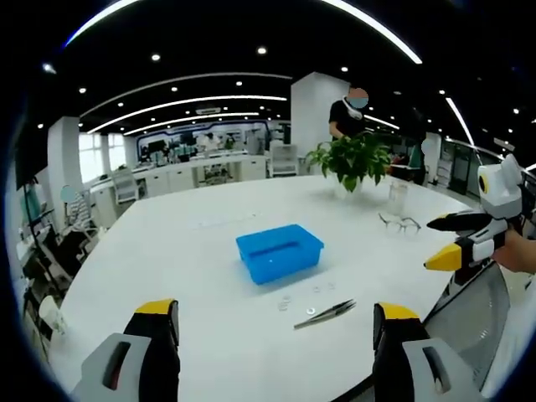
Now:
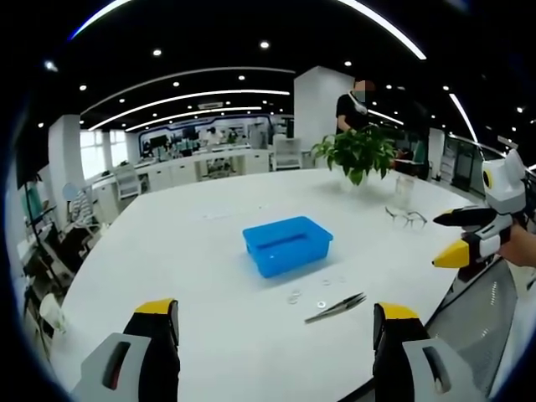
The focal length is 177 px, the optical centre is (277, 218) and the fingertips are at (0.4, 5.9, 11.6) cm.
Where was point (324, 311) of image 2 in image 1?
[314, 317]
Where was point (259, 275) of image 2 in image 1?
[252, 282]
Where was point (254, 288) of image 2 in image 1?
[247, 294]
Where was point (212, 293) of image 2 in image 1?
[206, 299]
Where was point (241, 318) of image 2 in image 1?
[234, 323]
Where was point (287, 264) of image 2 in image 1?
[279, 271]
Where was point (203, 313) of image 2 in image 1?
[199, 318]
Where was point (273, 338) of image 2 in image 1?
[264, 343]
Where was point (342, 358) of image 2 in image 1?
[333, 363]
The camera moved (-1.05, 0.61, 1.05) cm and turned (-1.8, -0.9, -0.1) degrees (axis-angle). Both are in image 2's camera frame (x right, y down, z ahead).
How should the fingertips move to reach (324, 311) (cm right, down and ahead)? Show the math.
In image 1: (314, 317)
Lens distortion: too large to triangulate
Depth ≈ 25.5 cm
Right of the camera ≈ 7.8 cm
Down from the camera ≈ 15.3 cm
Offset = (right, down, depth) − fingertips = (7.8, 15.3, 25.5) − (0.4, 5.9, 11.6) = (7.4, 9.4, 13.9) cm
Between the fingers? no
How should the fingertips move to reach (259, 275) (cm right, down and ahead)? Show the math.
In image 1: (252, 282)
Lens distortion: small
With the camera's turn undone = (252, 282) rotated by (1.8, 0.9, 0.1) degrees = (255, 276)
Shift in x = 255 − 259 = -4 px, too small to triangulate
Depth ≈ 33.7 cm
Right of the camera ≈ -3.6 cm
Down from the camera ≈ 11.4 cm
Offset = (right, down, depth) − fingertips = (-3.6, 11.4, 33.7) − (0.4, 5.9, 11.6) = (-4.0, 5.5, 22.1) cm
Between the fingers? no
